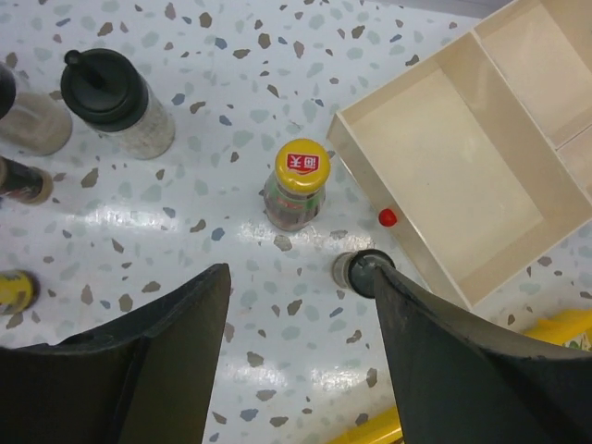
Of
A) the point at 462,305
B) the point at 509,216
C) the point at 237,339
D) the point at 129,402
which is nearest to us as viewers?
the point at 129,402

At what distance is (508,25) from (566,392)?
523 mm

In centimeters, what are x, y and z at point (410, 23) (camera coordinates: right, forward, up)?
(12.9, 43.6, 24.7)

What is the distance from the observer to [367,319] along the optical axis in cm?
40.0

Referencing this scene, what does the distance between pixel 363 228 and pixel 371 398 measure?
186 millimetres

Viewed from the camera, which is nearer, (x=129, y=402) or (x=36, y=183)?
(x=129, y=402)

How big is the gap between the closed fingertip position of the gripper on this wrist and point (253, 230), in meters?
0.26

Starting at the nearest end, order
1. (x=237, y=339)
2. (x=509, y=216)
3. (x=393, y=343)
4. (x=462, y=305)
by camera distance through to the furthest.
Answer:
(x=393, y=343)
(x=462, y=305)
(x=237, y=339)
(x=509, y=216)

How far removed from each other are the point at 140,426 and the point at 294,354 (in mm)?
334

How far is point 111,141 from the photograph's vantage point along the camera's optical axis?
0.39 meters

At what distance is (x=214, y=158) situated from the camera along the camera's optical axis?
0.40 meters

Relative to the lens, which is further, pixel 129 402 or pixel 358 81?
pixel 358 81

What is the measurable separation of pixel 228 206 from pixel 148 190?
8.7 centimetres

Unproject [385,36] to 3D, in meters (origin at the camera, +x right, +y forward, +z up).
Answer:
(0.098, 0.431, 0.228)

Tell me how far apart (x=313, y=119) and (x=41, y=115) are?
270 millimetres

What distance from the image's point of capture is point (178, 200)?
0.39 m

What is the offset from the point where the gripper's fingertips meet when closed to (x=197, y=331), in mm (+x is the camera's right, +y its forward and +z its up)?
(-30, -43, -13)

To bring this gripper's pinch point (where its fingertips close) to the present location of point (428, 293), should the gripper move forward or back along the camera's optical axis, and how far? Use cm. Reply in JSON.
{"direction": "back", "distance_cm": 4.1}

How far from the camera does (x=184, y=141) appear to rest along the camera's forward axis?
1.314ft

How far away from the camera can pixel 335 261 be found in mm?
402

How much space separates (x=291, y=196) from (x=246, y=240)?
0.578ft

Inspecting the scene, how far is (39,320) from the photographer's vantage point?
37.2cm

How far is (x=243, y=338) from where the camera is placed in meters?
0.39

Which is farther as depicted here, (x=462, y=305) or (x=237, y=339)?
(x=237, y=339)

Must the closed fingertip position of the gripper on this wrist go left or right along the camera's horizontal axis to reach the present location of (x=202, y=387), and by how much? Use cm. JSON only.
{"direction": "left", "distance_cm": 3.0}

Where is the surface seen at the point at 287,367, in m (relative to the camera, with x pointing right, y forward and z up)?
(-0.017, 0.388, -0.150)

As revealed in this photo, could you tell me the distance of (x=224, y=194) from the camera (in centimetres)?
39.9
